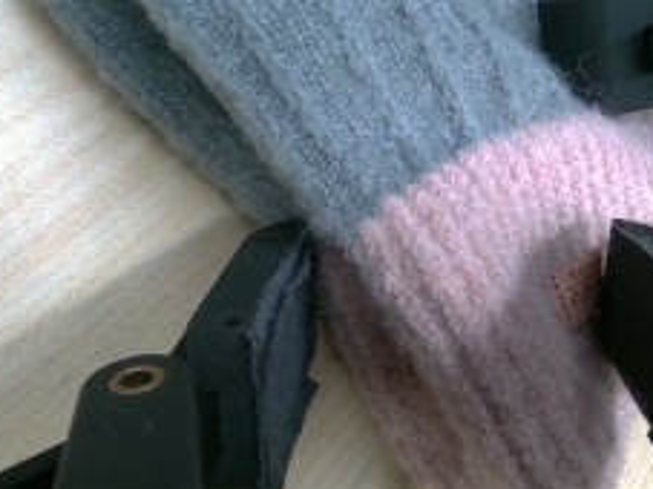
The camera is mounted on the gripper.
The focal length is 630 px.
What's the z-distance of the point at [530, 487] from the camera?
3.8 inches
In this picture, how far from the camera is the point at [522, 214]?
4.1 inches
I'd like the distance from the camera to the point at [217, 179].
4.3 inches
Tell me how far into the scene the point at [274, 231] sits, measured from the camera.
3.8 inches
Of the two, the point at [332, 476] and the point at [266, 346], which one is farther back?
the point at [332, 476]
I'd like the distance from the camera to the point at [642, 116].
4.7 inches
